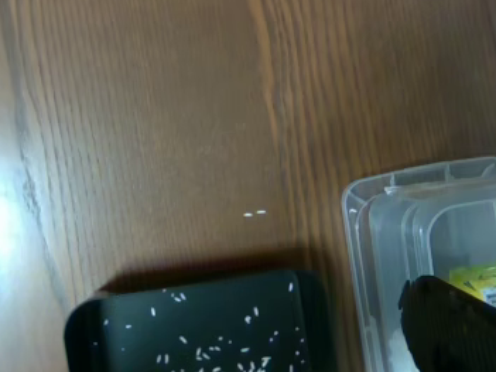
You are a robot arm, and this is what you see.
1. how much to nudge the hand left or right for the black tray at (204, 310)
19 mm right.
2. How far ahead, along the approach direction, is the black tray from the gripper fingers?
Something like 195 mm.
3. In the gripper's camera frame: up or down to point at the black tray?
Down, in the image.
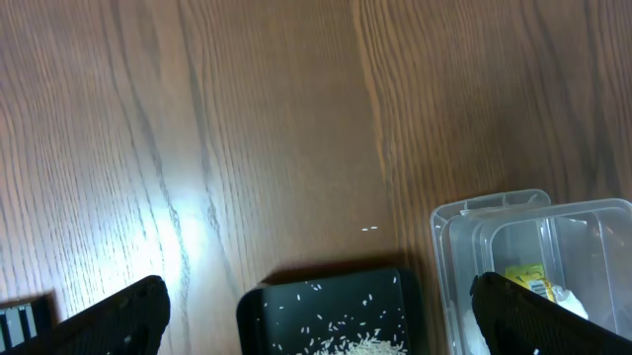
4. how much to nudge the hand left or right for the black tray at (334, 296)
19 mm right.
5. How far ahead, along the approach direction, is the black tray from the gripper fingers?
Something like 195 mm.
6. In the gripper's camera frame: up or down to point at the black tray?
Down, in the image.
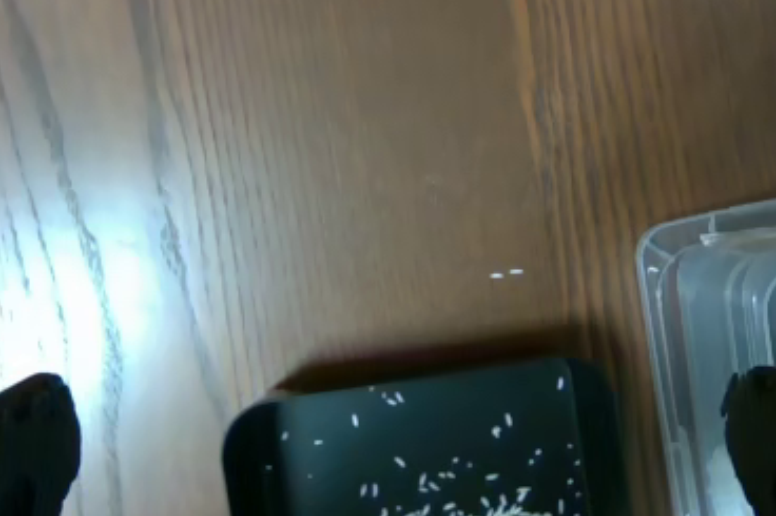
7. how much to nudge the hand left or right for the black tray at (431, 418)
19 mm right.
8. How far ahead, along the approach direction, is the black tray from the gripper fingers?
Something like 195 mm.
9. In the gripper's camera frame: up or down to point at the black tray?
Down, in the image.
